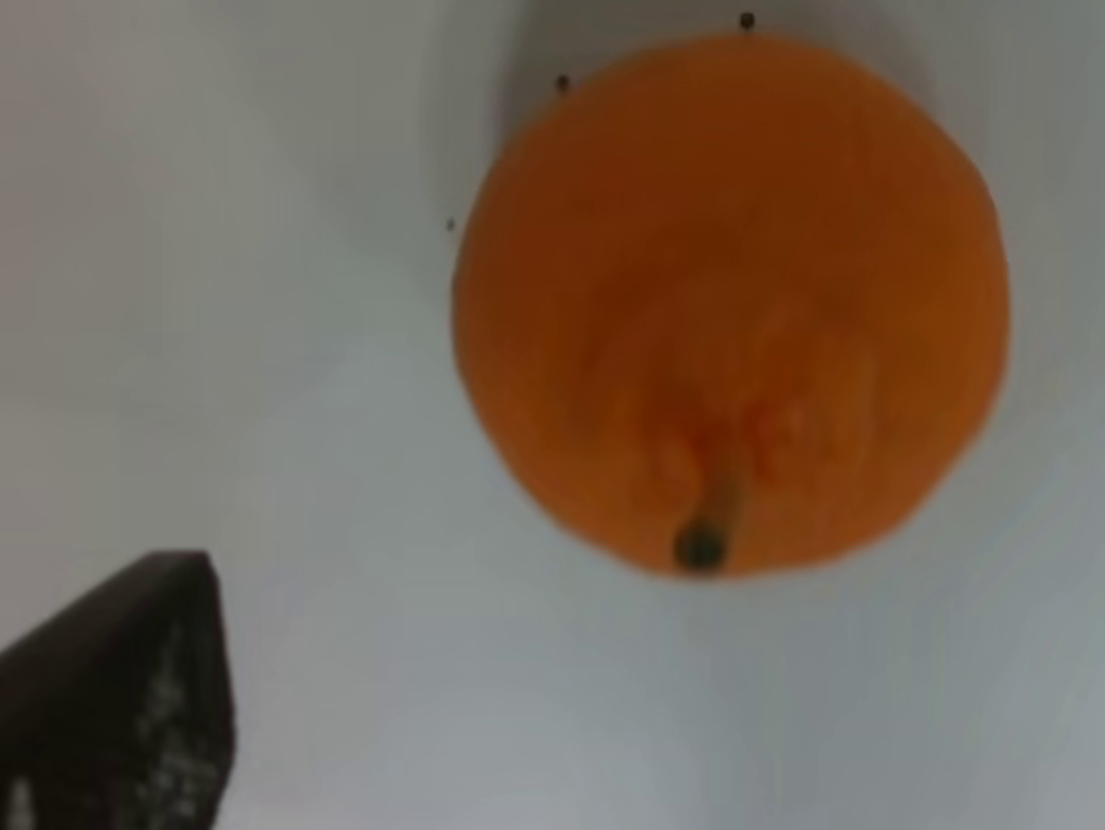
From the look of it, the orange near column 733, row 302 is seventeen centimetres from the camera.
The orange near column 733, row 302 measures eight centimetres across.
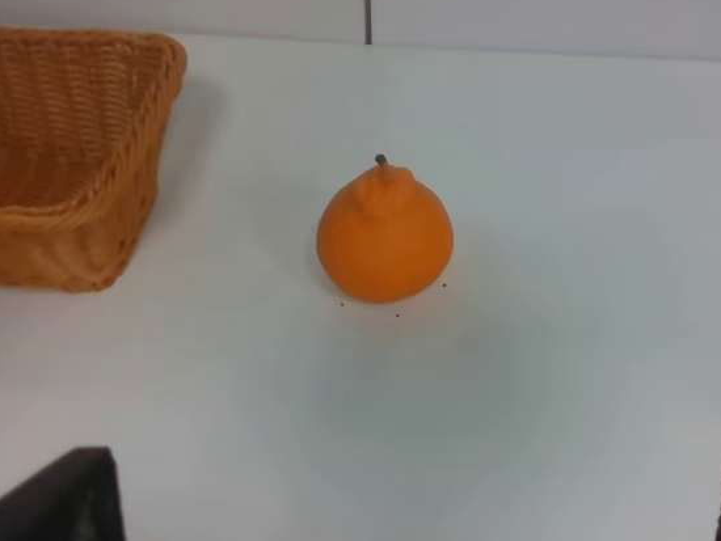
From the look of it, the orange near column 384, row 235 is forty-five centimetres from the camera.
